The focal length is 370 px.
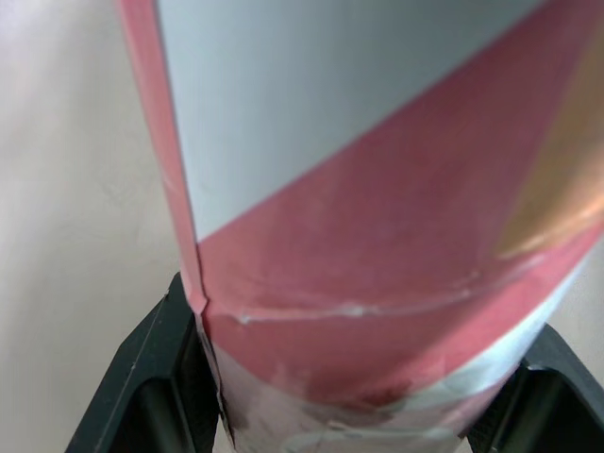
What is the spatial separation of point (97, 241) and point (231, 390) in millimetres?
77

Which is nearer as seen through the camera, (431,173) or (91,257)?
(431,173)

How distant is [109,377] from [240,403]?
2.2 cm

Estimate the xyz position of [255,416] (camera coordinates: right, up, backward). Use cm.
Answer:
(-0.8, -3.3, -6.5)

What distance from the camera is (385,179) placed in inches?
1.91

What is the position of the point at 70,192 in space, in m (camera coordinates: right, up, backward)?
(-0.077, 0.011, -0.122)

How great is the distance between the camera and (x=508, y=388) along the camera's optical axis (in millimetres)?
63

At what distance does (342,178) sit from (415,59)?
0.055 feet

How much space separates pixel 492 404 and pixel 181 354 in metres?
0.056

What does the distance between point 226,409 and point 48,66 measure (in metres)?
0.139

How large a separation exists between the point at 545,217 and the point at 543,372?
2.7 centimetres

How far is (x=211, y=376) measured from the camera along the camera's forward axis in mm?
72

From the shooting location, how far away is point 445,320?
0.179ft

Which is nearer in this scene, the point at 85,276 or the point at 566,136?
the point at 566,136

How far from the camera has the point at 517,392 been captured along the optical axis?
0.062m

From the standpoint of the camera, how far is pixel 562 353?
0.062 metres

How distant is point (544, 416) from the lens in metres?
0.061

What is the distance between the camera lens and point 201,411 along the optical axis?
2.78 inches

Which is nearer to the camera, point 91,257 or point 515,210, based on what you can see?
point 515,210

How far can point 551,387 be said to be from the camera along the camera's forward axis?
0.060 meters

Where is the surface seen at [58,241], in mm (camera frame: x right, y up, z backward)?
(-78, -5, -117)
